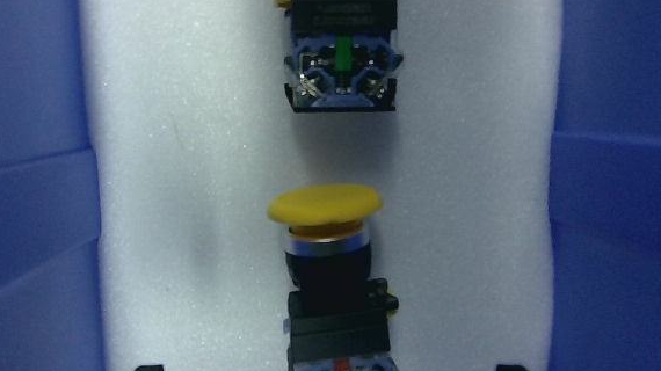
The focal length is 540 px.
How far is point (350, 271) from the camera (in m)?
0.181
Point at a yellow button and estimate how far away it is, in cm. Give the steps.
Pixel: (327, 208)
Endpoints: (267, 210), (382, 200)
Apparent size = √((382 − 267)² + (210 − 200)²) = 115 px
Physical size ≈ 4.2 cm
Depth = focal length × physical size ÷ apparent size = 540 × 4.2 ÷ 115 = 19.7 cm
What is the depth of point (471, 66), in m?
0.201
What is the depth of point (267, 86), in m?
0.201
